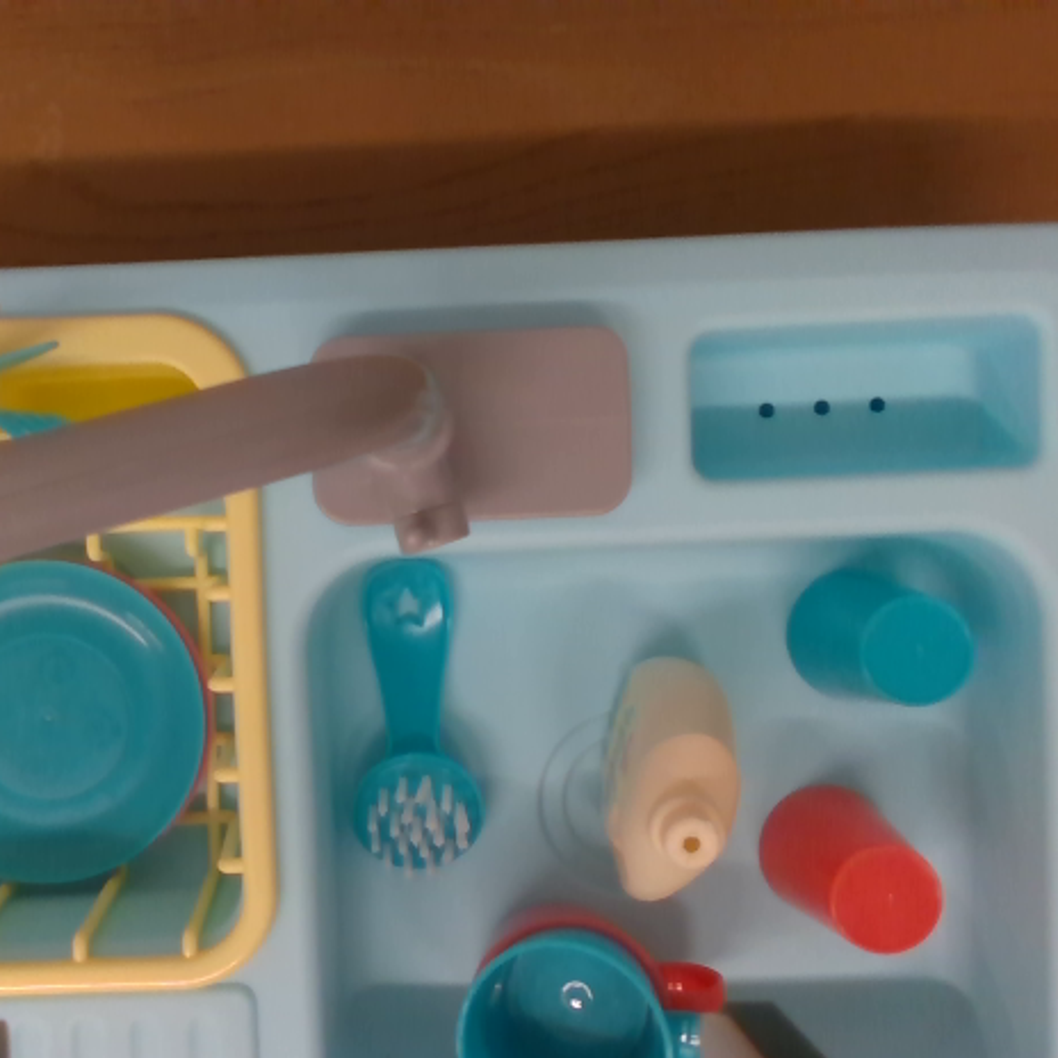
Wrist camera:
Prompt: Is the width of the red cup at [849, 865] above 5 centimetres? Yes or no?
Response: no

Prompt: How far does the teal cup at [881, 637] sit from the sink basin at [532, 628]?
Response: ~10.4 centimetres

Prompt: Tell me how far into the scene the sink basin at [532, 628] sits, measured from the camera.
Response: ~43.8 centimetres

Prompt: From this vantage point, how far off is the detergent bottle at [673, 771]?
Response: ~36.0 centimetres

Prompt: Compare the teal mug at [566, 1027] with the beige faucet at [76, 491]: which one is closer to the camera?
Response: the beige faucet

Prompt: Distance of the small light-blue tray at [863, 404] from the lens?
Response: ~41.4 centimetres

